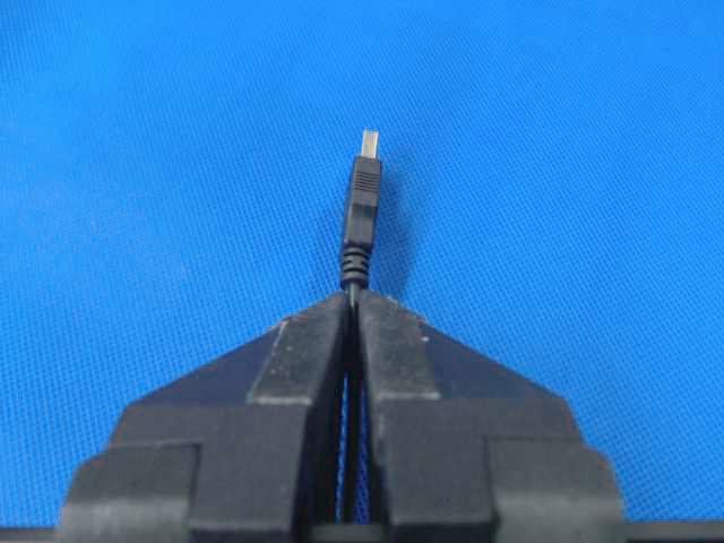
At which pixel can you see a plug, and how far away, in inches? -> (363, 205), 6 in
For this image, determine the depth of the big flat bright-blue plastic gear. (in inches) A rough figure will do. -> no big flat bright-blue plastic gear in view
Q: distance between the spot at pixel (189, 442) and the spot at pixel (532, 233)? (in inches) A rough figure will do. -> 5
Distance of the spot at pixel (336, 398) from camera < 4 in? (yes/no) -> no
